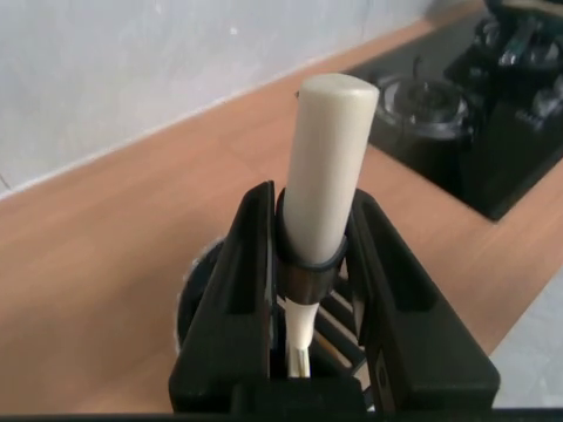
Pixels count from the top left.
farthest of the surface at (372, 53) and the surface at (0, 254): The surface at (372, 53).
the surface at (249, 135) compared to the surface at (448, 208), nearer: The surface at (448, 208).
the surface at (554, 90) observed depth: 75.8 centimeters.
the surface at (181, 66) z distance from camera: 64.3 centimeters.
depth of the surface at (493, 269): 50.1 centimeters.
point-to-point distance the surface at (0, 254)–the surface at (493, 269): 64.2 centimeters.
